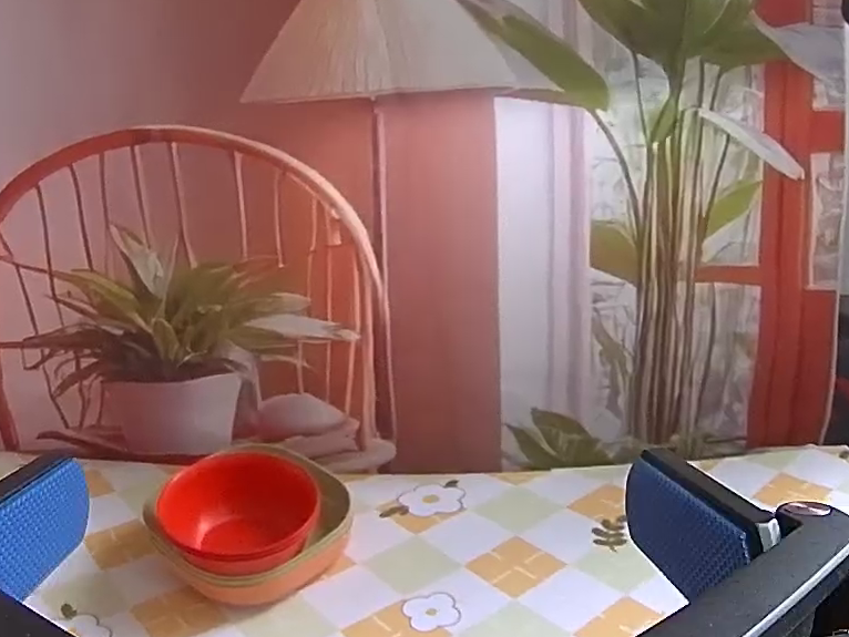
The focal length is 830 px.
Question: Splitting the image down the middle, would the left piece hold more or less of the red bowl at x=232, y=511 than the right piece?
Answer: more

Question: Would a gripper nudging the red bowl at x=232, y=511 straight to the image's closest side edge push it left or right?
Answer: left

